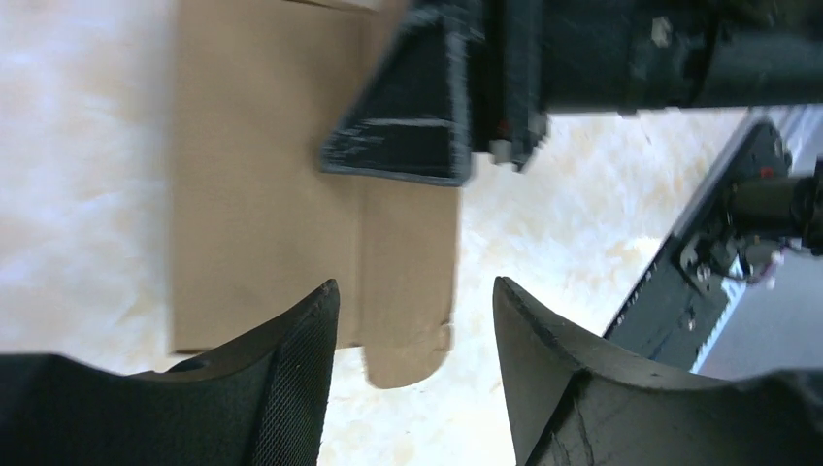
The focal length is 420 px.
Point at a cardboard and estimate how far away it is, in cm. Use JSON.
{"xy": [281, 227], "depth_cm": 21.2}
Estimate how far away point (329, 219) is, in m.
0.217
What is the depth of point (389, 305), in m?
0.221
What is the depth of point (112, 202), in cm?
22.6
